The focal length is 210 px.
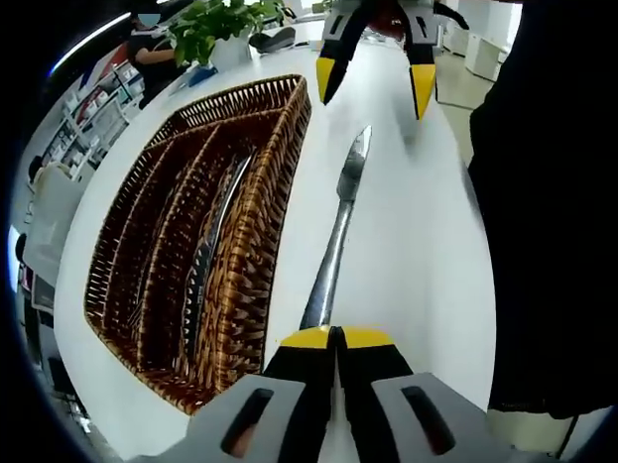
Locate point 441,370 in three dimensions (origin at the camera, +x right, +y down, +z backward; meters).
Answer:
(0.089, 0.096, -0.099)

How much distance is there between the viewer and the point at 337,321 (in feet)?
0.433

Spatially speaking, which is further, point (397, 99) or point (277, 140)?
point (397, 99)

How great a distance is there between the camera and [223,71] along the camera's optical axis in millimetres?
502

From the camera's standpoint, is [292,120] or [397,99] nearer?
[292,120]

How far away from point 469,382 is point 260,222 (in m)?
0.192

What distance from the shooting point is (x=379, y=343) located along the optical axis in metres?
0.078

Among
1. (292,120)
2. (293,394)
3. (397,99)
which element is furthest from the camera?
(397,99)

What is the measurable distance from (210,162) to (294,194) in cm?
9.8

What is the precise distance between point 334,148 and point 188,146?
189 millimetres

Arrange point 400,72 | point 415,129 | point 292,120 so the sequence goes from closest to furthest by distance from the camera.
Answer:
point 292,120
point 415,129
point 400,72

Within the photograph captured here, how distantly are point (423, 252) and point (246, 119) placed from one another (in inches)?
8.28

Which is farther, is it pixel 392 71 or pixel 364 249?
pixel 392 71

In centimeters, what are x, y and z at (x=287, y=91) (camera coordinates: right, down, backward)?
(-3.5, -19.3, -24.2)

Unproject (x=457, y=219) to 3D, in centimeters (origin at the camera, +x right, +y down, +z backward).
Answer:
(12.6, -1.1, -14.7)

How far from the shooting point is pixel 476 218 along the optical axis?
0.143m

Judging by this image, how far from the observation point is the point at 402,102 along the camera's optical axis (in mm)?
235

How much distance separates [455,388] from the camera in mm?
88

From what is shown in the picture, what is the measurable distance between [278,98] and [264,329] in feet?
0.931

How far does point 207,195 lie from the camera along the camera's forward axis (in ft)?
0.633

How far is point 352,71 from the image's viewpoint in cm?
30.9

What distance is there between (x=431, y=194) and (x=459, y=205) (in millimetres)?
30

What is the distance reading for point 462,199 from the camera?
15.3 cm
